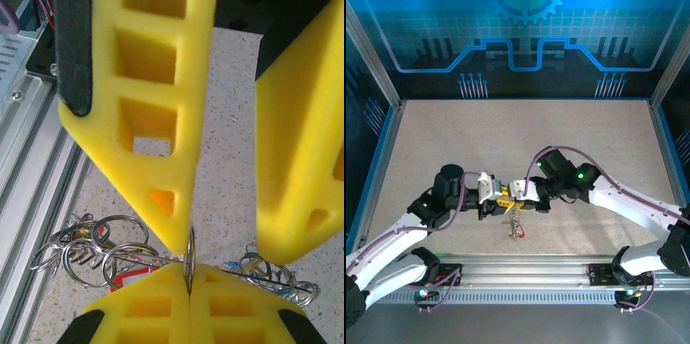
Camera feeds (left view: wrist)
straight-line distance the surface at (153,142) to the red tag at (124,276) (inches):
6
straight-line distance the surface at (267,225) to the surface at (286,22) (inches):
2
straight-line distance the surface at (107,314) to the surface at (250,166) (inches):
11
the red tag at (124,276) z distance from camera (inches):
10
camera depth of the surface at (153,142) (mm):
312
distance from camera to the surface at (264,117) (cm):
9
